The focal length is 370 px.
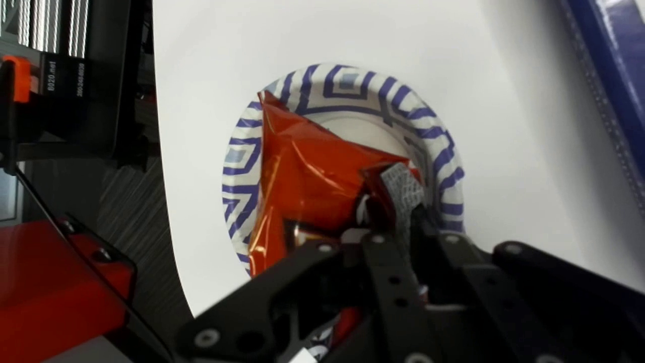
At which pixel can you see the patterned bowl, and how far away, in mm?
(353,80), 189 mm

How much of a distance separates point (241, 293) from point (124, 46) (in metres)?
0.313

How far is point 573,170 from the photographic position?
18.3 centimetres

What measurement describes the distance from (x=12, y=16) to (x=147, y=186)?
4.234 ft

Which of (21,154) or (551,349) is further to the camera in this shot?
(21,154)

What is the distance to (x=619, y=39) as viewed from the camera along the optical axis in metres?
0.129

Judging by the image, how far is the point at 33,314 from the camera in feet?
4.271

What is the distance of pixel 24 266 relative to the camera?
145.1 cm

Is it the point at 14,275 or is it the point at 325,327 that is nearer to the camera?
the point at 325,327

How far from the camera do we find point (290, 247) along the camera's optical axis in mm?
157

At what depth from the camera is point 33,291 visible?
1.332m

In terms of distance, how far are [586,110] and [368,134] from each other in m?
0.109

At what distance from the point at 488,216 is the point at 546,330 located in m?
0.135

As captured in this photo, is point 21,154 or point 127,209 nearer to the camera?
point 21,154

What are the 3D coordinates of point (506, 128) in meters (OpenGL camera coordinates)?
(0.095, 0.029, -0.194)

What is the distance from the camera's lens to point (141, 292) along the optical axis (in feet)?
5.401

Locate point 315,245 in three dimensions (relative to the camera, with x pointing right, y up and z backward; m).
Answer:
(-0.003, -0.021, -0.120)

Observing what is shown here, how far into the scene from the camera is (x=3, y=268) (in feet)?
4.621
